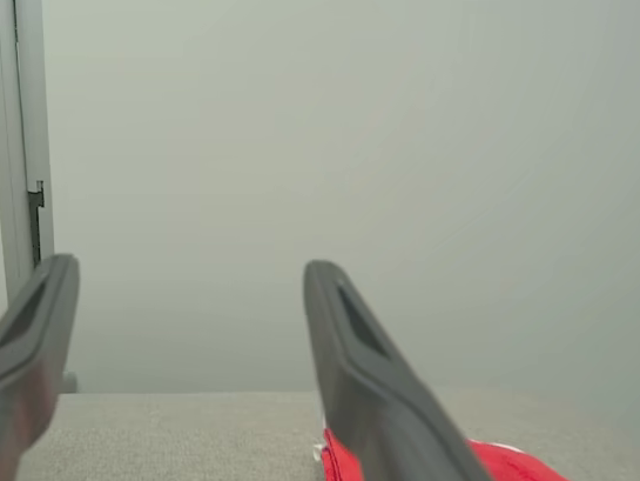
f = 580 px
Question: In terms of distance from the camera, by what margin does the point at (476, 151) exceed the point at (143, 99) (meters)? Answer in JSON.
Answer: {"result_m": 0.102}

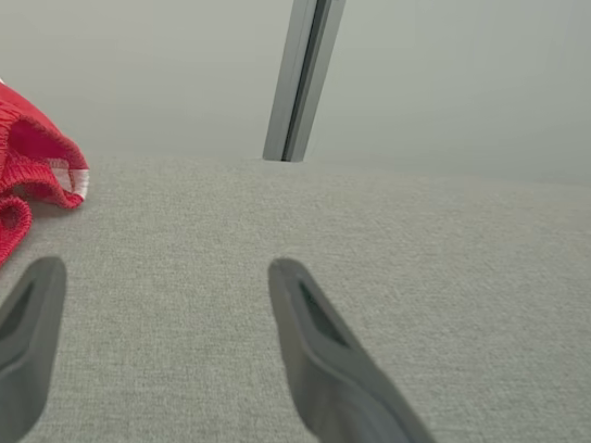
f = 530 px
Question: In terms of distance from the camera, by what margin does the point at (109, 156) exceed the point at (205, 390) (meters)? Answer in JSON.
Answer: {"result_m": 0.199}

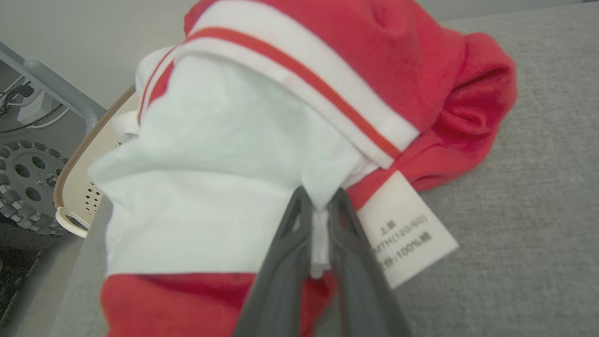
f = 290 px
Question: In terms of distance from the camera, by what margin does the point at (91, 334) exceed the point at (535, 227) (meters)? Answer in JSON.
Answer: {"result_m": 0.053}

